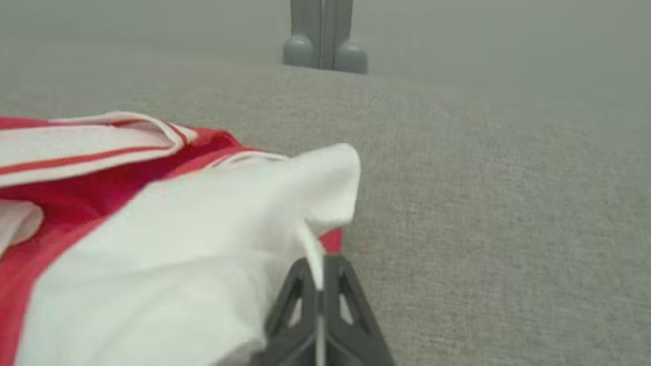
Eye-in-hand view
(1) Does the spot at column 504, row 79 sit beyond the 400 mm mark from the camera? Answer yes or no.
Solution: Yes
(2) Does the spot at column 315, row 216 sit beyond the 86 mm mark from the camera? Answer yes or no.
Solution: Yes
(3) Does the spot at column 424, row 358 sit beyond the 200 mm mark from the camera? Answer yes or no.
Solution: No
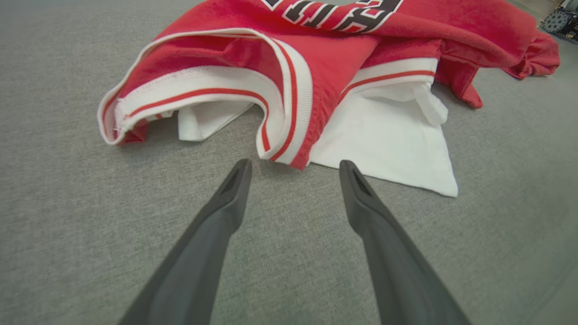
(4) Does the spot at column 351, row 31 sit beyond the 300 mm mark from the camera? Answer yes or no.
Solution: No
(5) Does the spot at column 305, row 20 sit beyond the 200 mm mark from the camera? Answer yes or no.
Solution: No
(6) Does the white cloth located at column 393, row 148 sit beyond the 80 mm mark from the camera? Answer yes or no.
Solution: Yes
